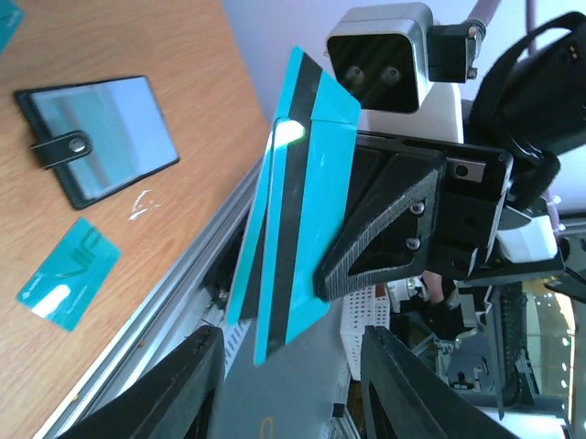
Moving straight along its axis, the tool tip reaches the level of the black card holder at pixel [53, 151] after 19.9cm.
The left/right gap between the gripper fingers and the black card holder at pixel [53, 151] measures 19.0cm to the left.
